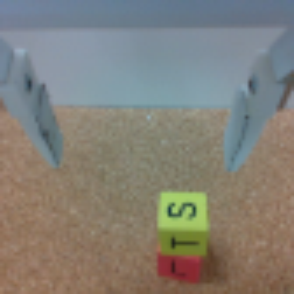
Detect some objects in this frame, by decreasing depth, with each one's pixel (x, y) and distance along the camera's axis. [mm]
red letter cube: [176, 267]; 294 mm
yellow letter cube: [183, 222]; 264 mm

